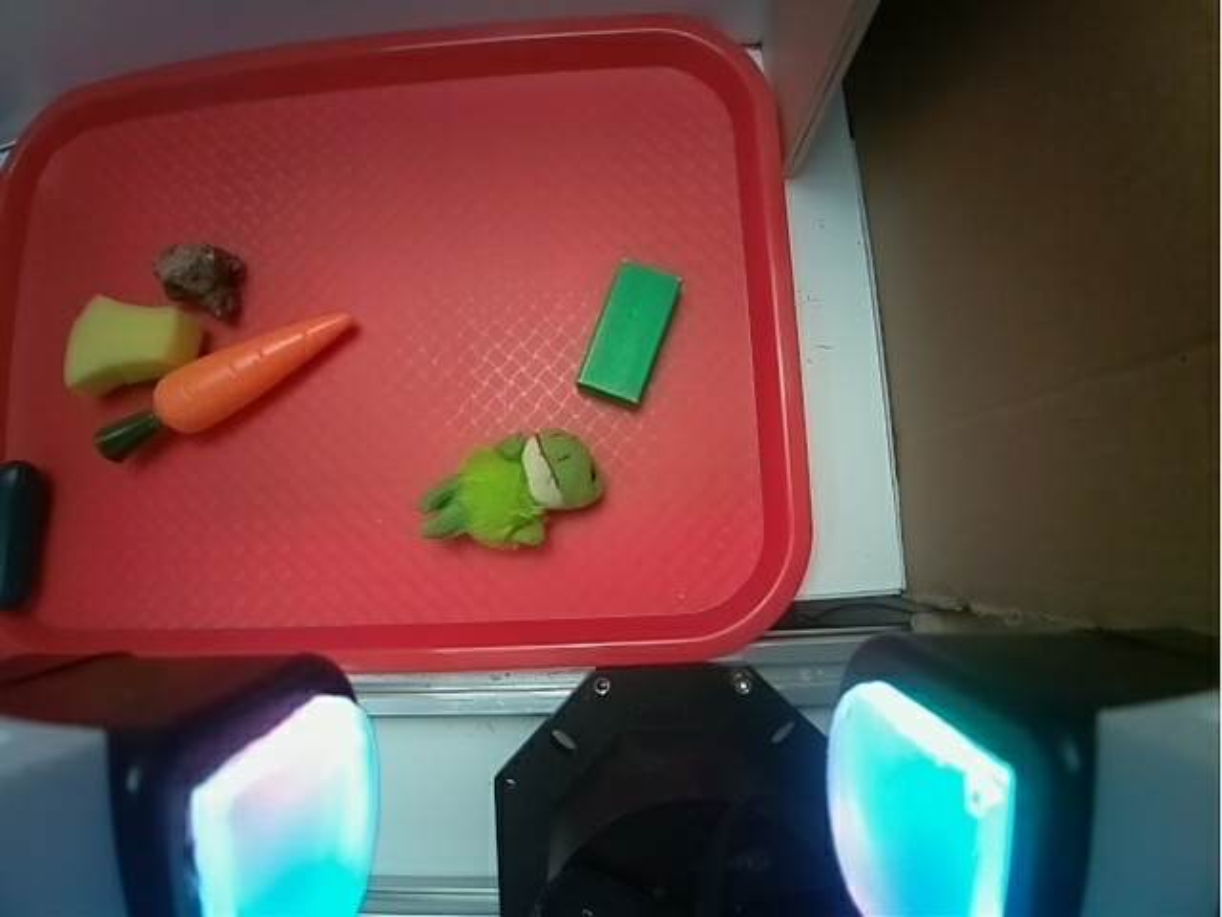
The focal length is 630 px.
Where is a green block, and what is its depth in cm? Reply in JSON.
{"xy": [632, 333], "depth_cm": 28.6}
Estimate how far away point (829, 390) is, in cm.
29.6
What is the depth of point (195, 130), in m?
0.312
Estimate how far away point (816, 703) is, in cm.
27.8
